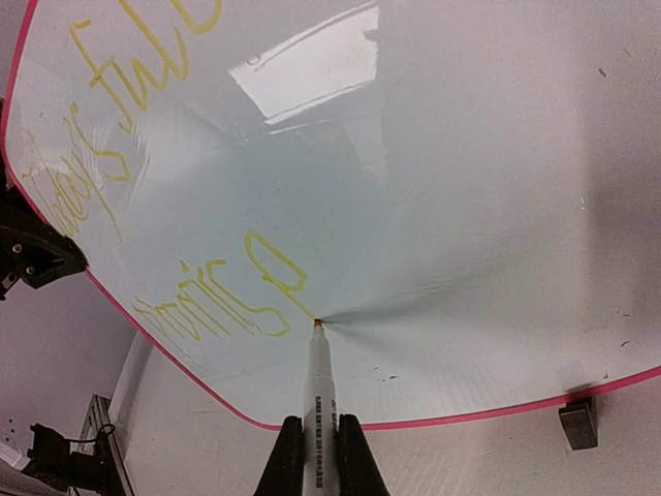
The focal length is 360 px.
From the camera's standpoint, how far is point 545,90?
0.069m

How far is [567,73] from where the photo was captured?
0.064 metres

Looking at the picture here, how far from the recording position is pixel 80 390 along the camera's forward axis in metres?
0.563

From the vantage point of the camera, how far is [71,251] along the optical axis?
7.37 inches

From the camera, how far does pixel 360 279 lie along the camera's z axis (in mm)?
123

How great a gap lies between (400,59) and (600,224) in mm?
72

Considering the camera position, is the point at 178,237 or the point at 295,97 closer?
the point at 295,97

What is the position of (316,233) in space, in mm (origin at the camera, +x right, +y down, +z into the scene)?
(-2, -5, 118)

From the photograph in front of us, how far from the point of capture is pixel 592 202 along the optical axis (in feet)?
0.257

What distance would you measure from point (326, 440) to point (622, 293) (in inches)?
4.06

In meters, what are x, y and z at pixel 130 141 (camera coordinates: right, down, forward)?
(-0.075, -0.042, 0.121)

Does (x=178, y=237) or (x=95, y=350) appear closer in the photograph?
(x=178, y=237)

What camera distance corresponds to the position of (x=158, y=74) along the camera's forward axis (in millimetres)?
101

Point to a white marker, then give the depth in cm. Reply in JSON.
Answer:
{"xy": [315, 383], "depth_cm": 11.1}

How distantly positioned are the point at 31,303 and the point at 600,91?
0.746 meters

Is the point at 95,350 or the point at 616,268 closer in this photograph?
the point at 616,268

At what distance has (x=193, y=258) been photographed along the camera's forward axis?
0.490ft
